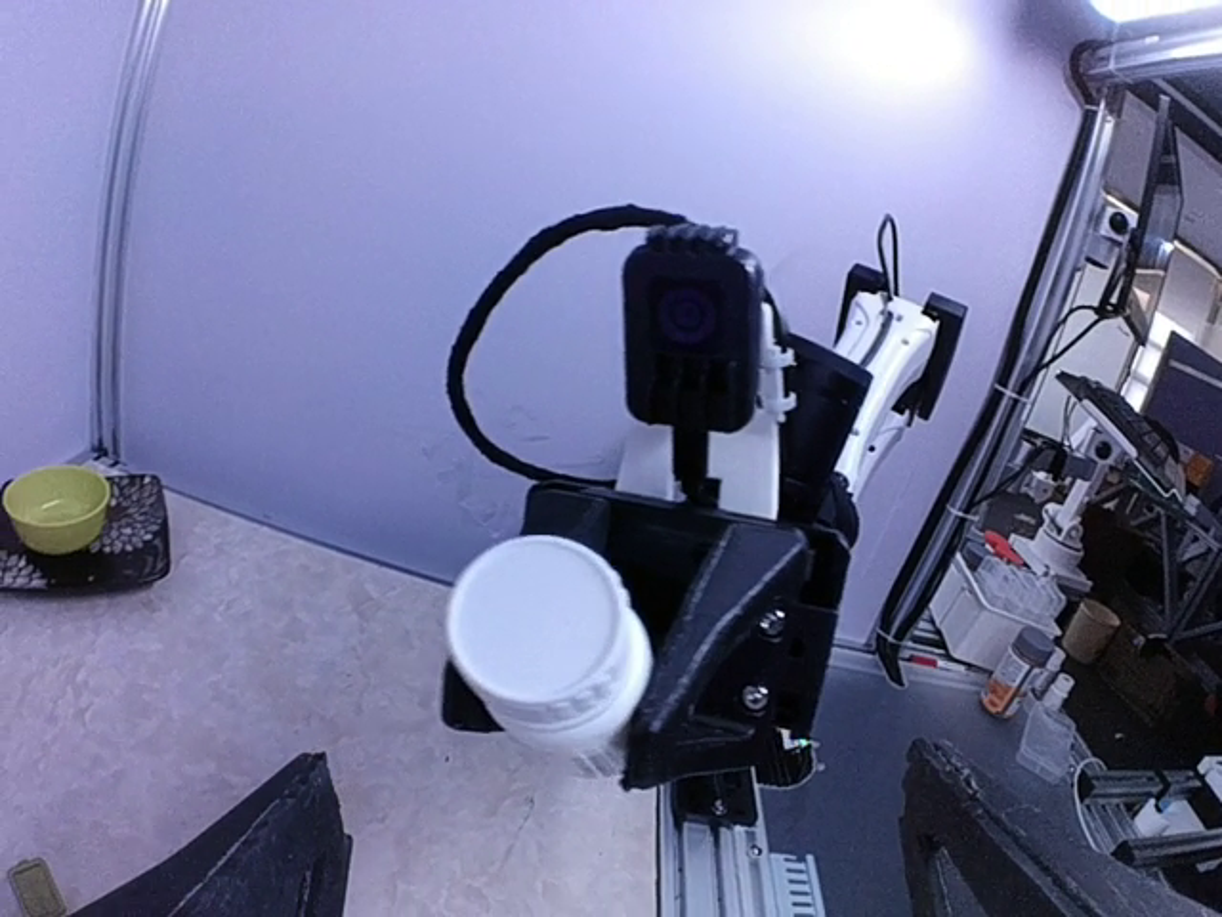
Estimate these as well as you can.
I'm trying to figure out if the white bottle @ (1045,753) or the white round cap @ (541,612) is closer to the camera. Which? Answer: the white round cap
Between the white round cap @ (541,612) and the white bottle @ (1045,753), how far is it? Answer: 778 millimeters
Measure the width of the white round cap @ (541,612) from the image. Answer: 29 millimeters
